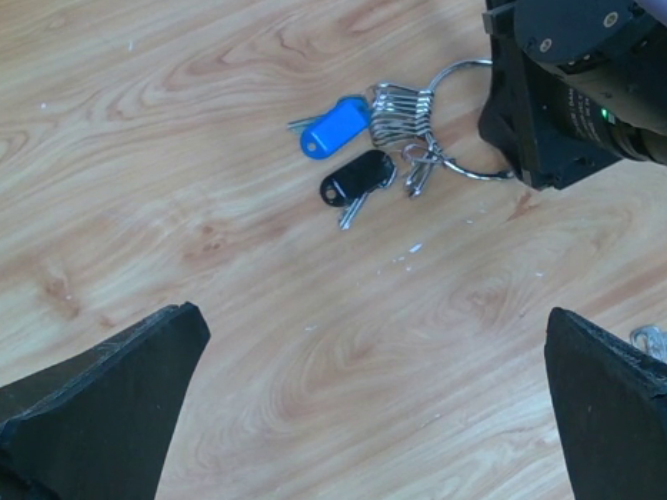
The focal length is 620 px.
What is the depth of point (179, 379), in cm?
14.0
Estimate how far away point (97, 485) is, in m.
0.097
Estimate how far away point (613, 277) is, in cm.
38.6
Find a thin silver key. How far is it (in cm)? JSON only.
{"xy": [657, 336], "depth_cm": 38.0}
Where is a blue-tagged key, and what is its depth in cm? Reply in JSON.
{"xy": [329, 129], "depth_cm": 38.3}
